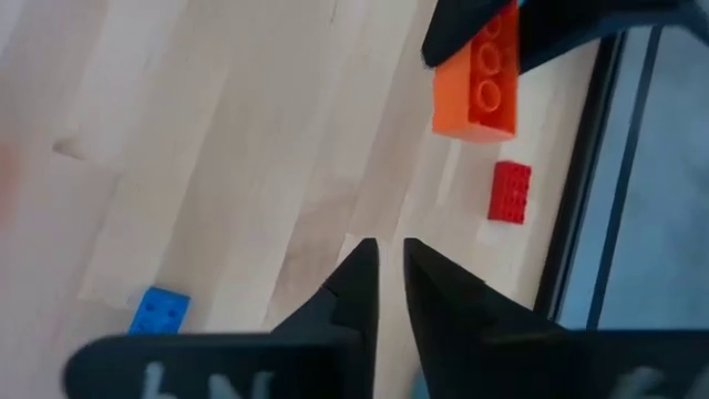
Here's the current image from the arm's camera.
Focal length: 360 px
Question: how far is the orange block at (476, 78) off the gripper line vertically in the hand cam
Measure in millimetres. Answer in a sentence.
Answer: In tool coordinates, the vertical delta from the gripper's pointing axis to the orange block at (476, 78) is 51 millimetres up.

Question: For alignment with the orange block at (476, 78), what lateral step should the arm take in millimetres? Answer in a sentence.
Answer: Seen from the wrist camera, the orange block at (476, 78) is offset from the fingertips by 41 millimetres to the right.

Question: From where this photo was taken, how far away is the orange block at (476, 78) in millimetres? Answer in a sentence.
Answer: The camera is separated from the orange block at (476, 78) by 148 millimetres.

